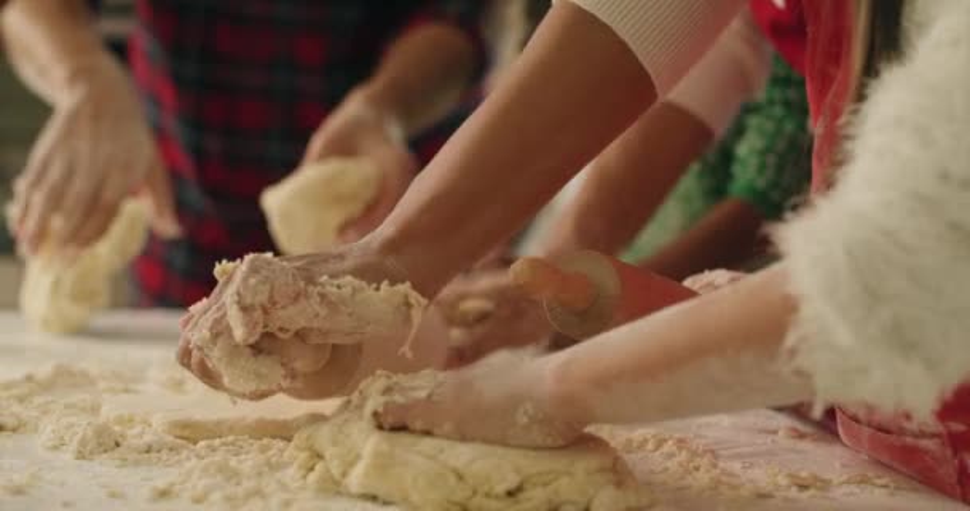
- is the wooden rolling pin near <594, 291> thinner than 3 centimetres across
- nope
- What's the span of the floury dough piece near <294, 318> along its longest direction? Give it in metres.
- Approximately 0.162 metres.
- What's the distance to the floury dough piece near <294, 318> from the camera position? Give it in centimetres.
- About 118.5 centimetres.
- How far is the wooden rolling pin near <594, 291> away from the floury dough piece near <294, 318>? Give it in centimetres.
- Close to 21.6 centimetres.
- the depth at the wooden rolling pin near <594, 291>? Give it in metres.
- 1.229 metres or so.
